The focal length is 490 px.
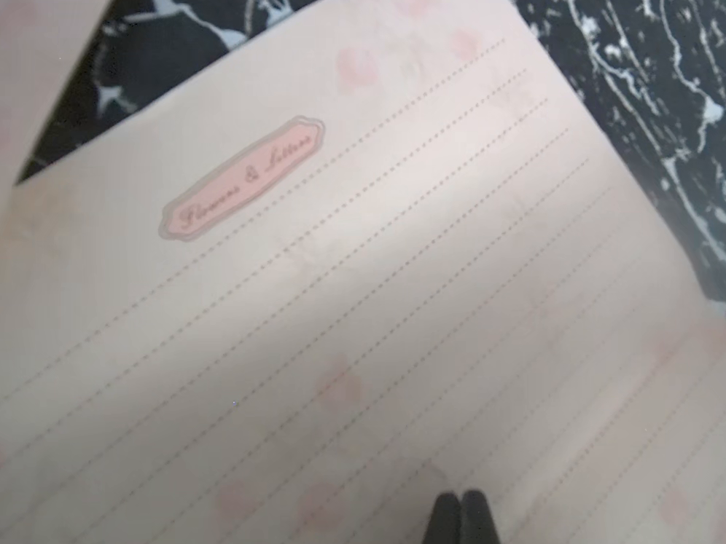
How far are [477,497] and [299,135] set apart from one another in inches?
2.89

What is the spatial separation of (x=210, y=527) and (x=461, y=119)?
0.087 metres

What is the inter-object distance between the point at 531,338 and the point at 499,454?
2.3cm

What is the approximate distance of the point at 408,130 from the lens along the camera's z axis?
4.02 inches

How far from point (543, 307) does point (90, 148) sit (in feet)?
0.298

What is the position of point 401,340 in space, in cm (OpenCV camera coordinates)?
(0.9, 1.3, 10.0)

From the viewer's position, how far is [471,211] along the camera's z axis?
102 mm

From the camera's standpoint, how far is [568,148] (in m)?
0.105

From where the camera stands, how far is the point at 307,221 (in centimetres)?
9.9

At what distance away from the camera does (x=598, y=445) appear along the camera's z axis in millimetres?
102

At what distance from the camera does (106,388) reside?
9.5 cm

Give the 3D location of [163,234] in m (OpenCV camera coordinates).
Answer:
(-0.034, -0.007, 0.097)

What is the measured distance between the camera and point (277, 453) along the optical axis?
0.097m

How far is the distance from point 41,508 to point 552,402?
0.302 ft

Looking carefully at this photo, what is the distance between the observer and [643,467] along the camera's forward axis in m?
0.103

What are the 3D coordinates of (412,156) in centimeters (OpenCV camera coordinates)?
(1.1, -2.3, 10.2)

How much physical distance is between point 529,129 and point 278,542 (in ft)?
0.302

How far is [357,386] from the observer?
0.324 feet
